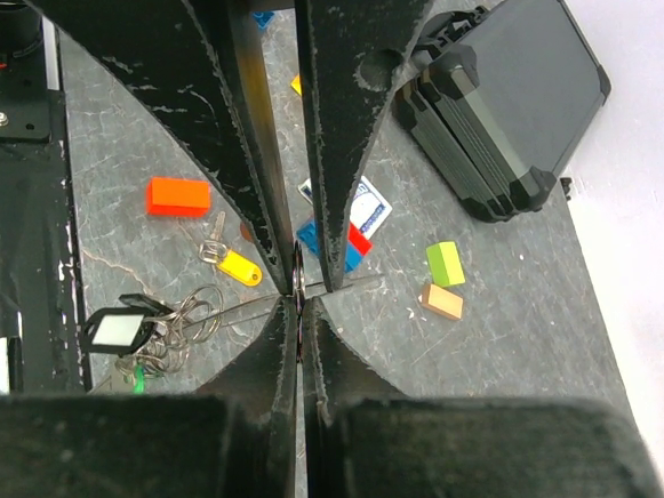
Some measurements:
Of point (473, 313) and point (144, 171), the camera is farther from point (473, 313).
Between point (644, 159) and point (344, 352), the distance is 78.2cm.
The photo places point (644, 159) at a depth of 72.7cm.
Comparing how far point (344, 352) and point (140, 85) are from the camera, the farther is point (344, 352).
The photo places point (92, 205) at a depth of 40.0cm.
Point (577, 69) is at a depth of 70.1cm.
